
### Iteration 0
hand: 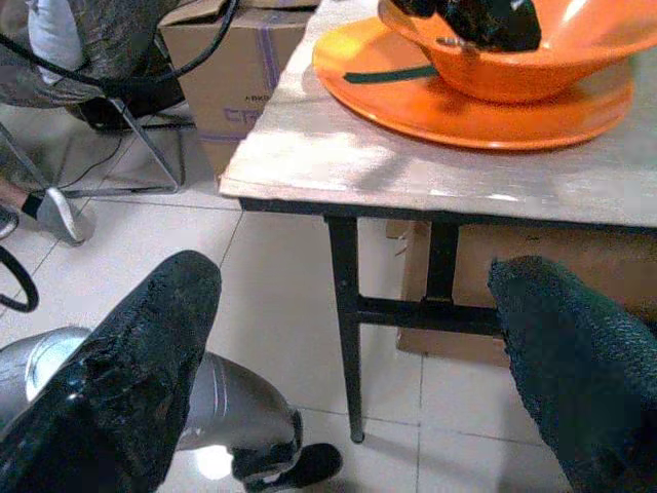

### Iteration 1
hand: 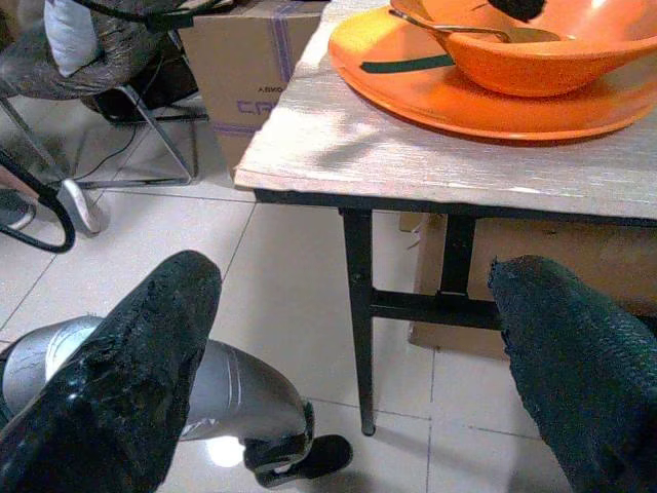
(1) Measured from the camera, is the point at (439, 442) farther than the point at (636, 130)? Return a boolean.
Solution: True
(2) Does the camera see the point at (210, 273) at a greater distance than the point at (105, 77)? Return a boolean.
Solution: False
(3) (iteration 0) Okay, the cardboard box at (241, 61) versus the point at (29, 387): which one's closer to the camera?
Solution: The point at (29, 387)
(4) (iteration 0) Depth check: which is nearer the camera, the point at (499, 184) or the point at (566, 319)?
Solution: The point at (566, 319)
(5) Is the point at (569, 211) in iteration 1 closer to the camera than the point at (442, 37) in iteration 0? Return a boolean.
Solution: True
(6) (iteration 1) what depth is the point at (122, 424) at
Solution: Roughly 6.0 cm
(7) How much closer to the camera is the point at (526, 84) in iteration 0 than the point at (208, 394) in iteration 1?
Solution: 11.0 cm
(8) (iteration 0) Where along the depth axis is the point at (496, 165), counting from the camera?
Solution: Roughly 24.4 cm
